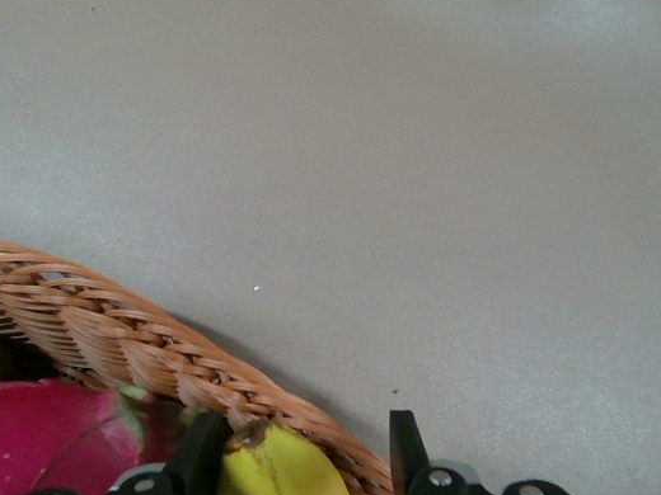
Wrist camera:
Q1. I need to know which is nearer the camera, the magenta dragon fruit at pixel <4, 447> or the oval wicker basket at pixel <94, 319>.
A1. The magenta dragon fruit.

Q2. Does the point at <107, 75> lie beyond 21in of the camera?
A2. No.

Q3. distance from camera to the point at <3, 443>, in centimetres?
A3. 13.8cm.

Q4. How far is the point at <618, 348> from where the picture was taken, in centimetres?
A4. 23.7cm.

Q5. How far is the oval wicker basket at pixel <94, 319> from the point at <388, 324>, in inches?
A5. 5.2in.

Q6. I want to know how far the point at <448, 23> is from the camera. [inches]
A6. 11.3in.

